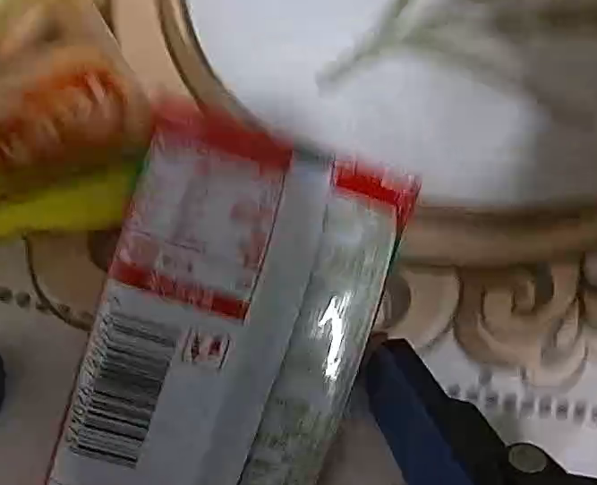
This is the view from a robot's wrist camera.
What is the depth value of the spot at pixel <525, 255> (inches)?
Depth: 5.0 in.
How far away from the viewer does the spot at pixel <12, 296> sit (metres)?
Its depth is about 0.114 m.
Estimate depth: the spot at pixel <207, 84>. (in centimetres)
Around 12.0 cm.
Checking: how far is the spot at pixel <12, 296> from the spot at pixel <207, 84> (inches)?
That's roughly 2.6 in.
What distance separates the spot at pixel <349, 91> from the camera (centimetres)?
The spot at pixel <349, 91> sits about 12.1 cm away.
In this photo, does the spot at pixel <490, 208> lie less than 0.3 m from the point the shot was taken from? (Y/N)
Y.
